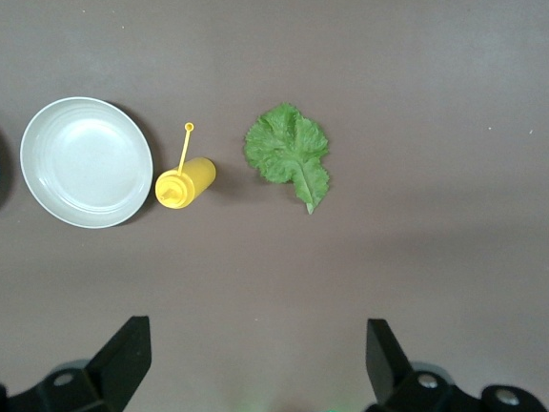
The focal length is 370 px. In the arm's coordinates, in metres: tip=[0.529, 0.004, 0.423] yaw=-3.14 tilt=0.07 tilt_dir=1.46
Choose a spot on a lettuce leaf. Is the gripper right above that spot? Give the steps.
Lettuce leaf: pixel (287, 144)
Spot straight below the gripper: (278, 183)
Gap right in the picture ~ 0.014 m
Gap up in the picture ~ 0.058 m
Picture right, in the arm's axes = (cos(yaw), sin(yaw)) = (cos(-3.14), sin(-3.14)) = (-1.000, -0.002)
Picture up, in the arm's axes = (-sin(yaw), cos(yaw)) = (0.002, -1.000)
Move = gap right * picture right + gap up * picture up = 0.014 * (-1.000, -0.002) + 0.058 * (0.002, -1.000) = (-0.014, -0.058) m
Target = tip + move = (0.529, 0.004) + (-0.014, -0.058) = (0.515, -0.054) m
Length of the move = sqrt((-0.014)**2 + (-0.058)**2) = 0.060 m
Lined up (within 0.02 m)? 0.060 >= 0.02, so no
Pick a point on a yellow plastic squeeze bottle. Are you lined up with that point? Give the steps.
Yellow plastic squeeze bottle: pixel (181, 184)
Spot straight below the gripper: (278, 183)
Gap right in the picture ~ -0.110 m
Gap up in the picture ~ 0.021 m
Picture right, in the arm's axes = (cos(yaw), sin(yaw)) = (cos(-3.14), sin(-3.14)) = (-1.000, -0.002)
Picture up, in the arm's axes = (-sin(yaw), cos(yaw)) = (0.002, -1.000)
Move = gap right * picture right + gap up * picture up = -0.110 * (-1.000, -0.002) + 0.021 * (0.002, -1.000) = (0.110, -0.021) m
Target = tip + move = (0.529, 0.004) + (0.110, -0.021) = (0.639, -0.017) m
Length of the move = sqrt(0.110**2 + (-0.021)**2) = 0.112 m
Lined up (within 0.02 m)? 0.112 >= 0.02, so no
